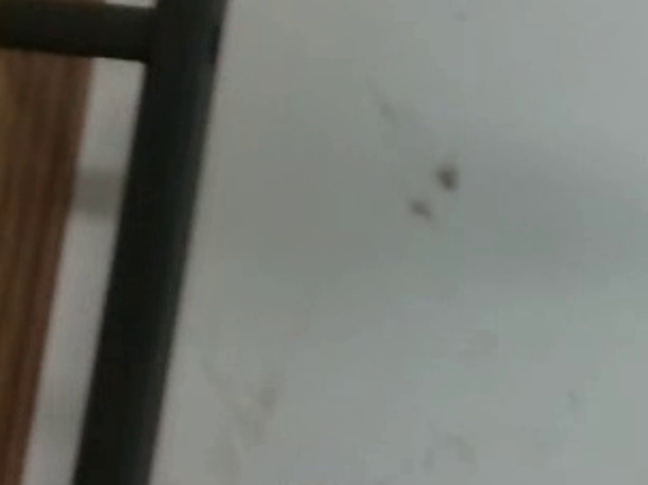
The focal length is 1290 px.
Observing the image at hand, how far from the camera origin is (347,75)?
0.377 m

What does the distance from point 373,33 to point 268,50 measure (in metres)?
0.031

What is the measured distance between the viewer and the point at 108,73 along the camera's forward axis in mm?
392

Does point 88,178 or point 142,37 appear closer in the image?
point 142,37

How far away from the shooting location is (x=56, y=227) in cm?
37.4

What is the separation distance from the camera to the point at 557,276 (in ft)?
1.154

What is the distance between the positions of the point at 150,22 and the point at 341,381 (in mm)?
110

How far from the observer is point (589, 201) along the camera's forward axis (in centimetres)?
35.5

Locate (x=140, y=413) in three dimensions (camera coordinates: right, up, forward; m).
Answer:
(-0.042, -0.039, 0.295)

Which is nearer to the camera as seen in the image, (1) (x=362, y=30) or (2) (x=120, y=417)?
(2) (x=120, y=417)

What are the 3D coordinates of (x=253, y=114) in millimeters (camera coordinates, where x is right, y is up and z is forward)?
(-20, 37, 380)

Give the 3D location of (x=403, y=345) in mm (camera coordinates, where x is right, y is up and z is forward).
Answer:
(22, -28, 356)

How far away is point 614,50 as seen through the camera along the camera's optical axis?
0.364 metres

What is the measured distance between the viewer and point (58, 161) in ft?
1.220

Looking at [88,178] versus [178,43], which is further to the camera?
[88,178]

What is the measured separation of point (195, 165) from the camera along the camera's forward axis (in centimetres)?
31.0

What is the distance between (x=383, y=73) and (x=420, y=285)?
0.209 feet

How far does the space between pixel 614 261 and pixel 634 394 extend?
37mm

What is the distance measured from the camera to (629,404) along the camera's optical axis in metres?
0.340

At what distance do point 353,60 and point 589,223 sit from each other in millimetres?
83

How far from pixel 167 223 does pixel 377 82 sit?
0.100 m
